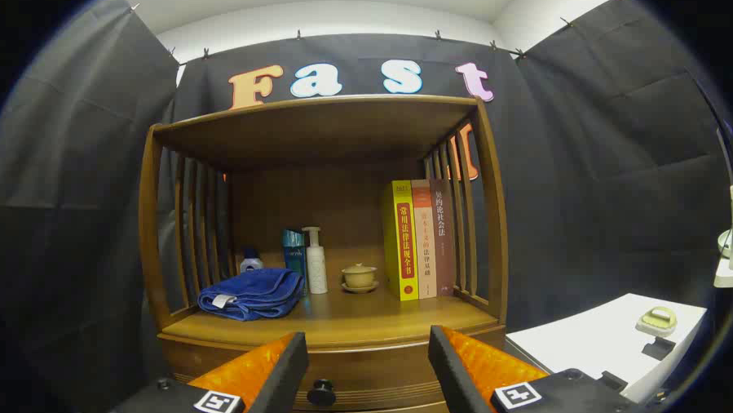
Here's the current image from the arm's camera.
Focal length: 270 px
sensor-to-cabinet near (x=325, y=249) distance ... 71.9 centimetres
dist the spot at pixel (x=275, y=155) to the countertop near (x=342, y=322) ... 46.7 centimetres
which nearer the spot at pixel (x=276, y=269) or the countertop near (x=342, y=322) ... The countertop near (x=342, y=322)
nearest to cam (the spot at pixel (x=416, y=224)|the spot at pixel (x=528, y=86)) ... The spot at pixel (x=416, y=224)
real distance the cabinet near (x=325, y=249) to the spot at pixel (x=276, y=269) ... 18.7 centimetres
